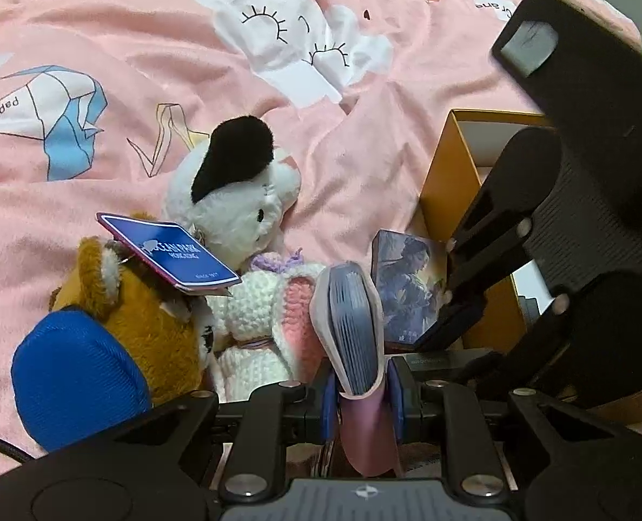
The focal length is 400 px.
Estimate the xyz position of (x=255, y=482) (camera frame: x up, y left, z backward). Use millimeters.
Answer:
(-37, 12, -60)

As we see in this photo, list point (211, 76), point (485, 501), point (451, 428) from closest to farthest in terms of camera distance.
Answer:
point (485, 501)
point (451, 428)
point (211, 76)

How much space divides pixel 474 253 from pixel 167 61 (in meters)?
0.293

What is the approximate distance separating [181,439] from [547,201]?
15.8cm

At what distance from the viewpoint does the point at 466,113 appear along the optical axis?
0.272 meters

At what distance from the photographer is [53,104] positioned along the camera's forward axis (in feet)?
0.655

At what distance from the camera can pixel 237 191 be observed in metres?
0.213

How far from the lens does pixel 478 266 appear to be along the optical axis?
0.625ft

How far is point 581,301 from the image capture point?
0.413ft

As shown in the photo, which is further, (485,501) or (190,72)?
(190,72)

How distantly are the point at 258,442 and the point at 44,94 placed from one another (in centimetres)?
25.2

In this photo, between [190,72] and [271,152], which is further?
[190,72]

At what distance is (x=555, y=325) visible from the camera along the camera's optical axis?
135mm

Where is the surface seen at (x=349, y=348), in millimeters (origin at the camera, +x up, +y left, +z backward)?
(-27, -9, -124)

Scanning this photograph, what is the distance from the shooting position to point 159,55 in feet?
0.979

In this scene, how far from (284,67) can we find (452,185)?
0.219 meters

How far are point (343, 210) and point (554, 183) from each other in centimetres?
18.2

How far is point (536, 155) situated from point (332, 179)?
0.178 metres

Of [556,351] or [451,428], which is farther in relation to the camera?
[556,351]

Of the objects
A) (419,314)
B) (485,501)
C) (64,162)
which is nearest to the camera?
(485,501)

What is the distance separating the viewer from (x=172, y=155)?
277 mm

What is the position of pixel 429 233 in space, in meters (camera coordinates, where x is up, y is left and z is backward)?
(0.024, -0.095, -0.344)

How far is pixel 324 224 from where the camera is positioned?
0.306 metres
